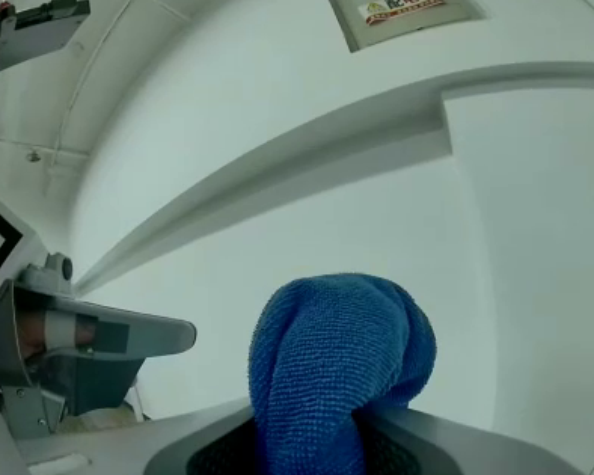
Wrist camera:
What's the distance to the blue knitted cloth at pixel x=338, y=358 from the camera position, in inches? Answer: I'd say 2.8 inches.
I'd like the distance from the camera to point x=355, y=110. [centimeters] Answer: 63.2 centimeters from the camera.
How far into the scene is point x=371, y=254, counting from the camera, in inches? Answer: Roughly 26.7 inches.
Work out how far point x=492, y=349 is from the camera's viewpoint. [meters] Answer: About 0.442 meters from the camera.
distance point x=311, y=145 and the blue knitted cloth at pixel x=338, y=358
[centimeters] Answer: The distance is about 80.5 centimeters.
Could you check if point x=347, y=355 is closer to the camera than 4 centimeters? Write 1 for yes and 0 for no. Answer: 0
